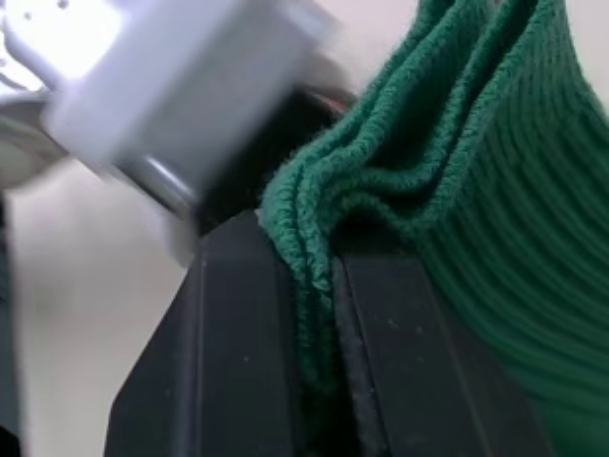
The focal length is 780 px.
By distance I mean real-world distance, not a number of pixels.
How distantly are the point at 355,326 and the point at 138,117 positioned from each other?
0.08 meters

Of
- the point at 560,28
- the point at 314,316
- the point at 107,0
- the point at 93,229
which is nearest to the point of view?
the point at 314,316

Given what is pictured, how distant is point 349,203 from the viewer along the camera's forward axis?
8.5cm

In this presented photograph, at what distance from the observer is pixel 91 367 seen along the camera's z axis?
262mm

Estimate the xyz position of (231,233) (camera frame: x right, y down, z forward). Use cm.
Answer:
(-0.8, 0.1, 8.1)

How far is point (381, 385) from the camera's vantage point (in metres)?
0.06

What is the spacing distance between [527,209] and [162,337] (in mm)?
61

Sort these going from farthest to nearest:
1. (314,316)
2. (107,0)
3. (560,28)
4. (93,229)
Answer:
(93,229), (107,0), (560,28), (314,316)

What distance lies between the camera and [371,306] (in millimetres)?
71

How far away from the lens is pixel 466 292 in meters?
0.10

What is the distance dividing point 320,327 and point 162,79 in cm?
7.6

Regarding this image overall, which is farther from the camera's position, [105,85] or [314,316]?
[105,85]

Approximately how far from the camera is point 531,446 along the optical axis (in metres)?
0.07

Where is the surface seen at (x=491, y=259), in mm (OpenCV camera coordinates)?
(24, 4, 105)

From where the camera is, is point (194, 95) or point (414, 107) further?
point (194, 95)

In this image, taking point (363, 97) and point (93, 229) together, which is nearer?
point (363, 97)

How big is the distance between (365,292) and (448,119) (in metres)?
0.03

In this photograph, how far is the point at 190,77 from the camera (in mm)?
137

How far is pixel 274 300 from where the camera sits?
0.229ft

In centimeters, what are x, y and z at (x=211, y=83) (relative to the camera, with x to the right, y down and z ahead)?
(-1.7, -2.7, 13.9)

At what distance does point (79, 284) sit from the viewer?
286 millimetres

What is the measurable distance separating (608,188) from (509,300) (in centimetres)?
3.0
